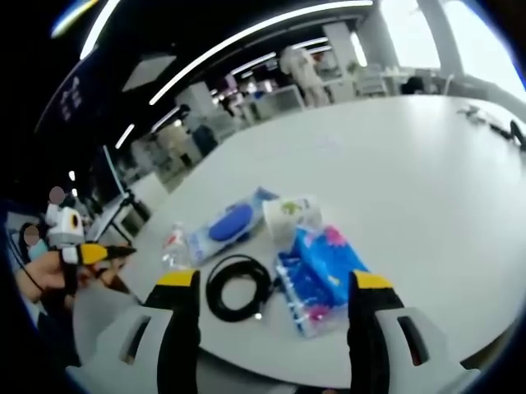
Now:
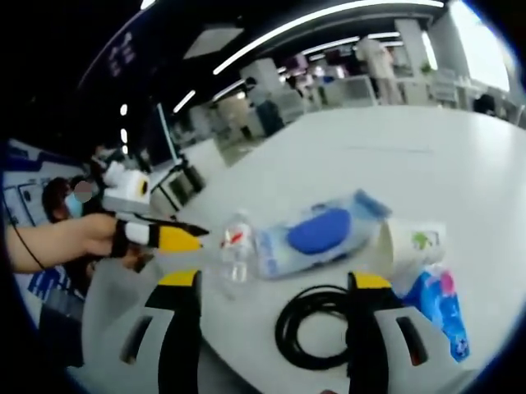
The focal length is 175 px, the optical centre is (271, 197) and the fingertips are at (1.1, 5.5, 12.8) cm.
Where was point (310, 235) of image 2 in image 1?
[222, 228]
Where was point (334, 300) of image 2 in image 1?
[242, 267]
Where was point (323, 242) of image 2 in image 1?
[231, 230]
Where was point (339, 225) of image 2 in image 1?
[242, 216]
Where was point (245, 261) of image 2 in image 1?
[179, 255]
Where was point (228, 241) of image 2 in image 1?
[166, 245]
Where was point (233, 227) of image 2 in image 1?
[170, 234]
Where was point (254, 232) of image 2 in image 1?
[185, 235]
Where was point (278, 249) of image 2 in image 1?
[202, 242]
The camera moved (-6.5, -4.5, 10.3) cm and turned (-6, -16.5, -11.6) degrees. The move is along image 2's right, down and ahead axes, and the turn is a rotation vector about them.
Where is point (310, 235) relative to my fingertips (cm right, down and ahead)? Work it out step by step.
Match in image 1: (222, 228)
Lens distortion: too large to triangulate
Depth ≈ 26.8 cm
Right of the camera ≈ 6.1 cm
Down from the camera ≈ 6.2 cm
From the fingertips = (right, down, depth) − fingertips = (6.1, 6.2, 26.8) − (1.1, 5.5, 12.8) = (5.0, 0.7, 14.0) cm
Is that point where the fingertips would close? no
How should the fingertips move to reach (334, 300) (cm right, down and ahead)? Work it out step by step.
Match in image 1: (242, 267)
Lens distortion: too large to triangulate
Depth ≈ 17.1 cm
Right of the camera ≈ 7.5 cm
Down from the camera ≈ 12.3 cm
From the fingertips = (right, down, depth) − fingertips = (7.5, 12.3, 17.1) − (1.1, 5.5, 12.8) = (6.4, 6.8, 4.3) cm
Is that point where the fingertips would close? no
